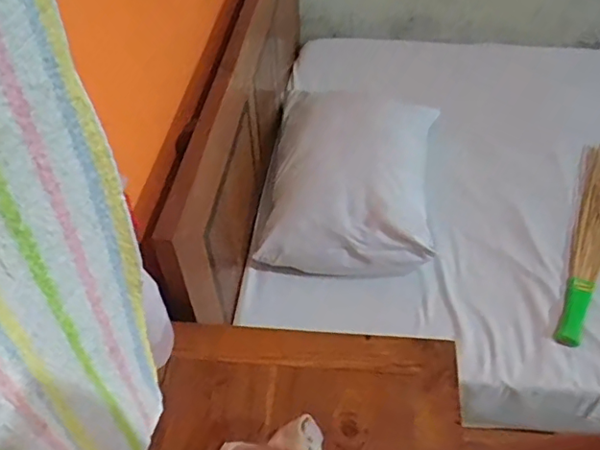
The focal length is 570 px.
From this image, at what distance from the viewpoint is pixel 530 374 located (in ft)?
3.32

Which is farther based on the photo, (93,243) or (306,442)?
(306,442)

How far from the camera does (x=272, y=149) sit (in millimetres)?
1332

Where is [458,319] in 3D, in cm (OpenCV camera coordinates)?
(29.7, 17.8, 105.1)

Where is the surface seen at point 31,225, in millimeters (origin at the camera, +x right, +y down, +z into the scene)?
(-150, 1, 322)

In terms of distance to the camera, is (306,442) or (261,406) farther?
(261,406)

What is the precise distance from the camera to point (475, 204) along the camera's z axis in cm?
134.9

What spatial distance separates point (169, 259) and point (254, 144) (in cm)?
50.8

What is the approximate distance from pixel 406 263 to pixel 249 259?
0.32m

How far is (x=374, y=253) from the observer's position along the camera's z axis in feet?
3.55

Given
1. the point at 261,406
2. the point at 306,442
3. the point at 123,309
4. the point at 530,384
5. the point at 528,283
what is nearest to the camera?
the point at 123,309

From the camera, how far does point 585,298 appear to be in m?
1.12

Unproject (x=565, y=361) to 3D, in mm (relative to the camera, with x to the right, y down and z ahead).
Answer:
(492, 252, 1029)

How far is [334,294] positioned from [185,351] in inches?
17.13

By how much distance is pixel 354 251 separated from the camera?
1.09 meters

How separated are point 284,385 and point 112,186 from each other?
0.42 meters

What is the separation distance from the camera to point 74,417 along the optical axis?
1.275 ft

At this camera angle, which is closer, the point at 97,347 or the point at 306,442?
the point at 97,347

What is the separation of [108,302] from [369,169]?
906mm

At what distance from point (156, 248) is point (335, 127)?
64.6cm

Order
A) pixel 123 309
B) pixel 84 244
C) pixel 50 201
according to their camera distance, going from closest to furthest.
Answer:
pixel 50 201, pixel 84 244, pixel 123 309

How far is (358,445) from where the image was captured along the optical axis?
668 millimetres

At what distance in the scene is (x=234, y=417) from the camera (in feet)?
2.32
